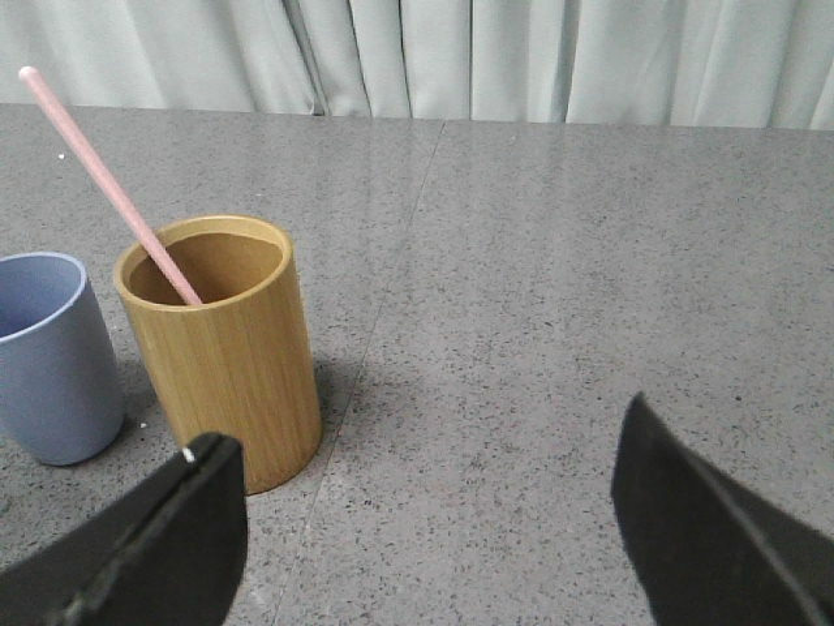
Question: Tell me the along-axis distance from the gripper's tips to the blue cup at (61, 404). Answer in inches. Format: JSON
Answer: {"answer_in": 7.9}

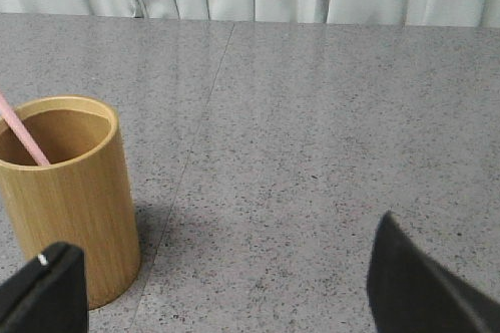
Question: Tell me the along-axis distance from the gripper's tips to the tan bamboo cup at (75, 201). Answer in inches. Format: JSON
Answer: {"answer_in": 6.7}

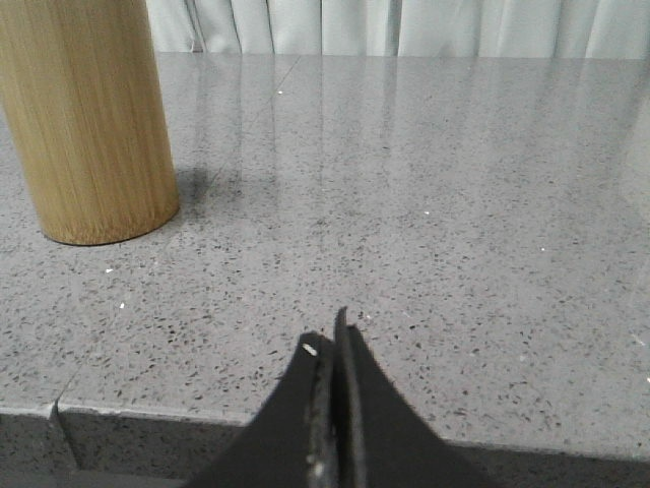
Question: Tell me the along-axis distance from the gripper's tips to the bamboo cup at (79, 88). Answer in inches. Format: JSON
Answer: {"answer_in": 6.0}

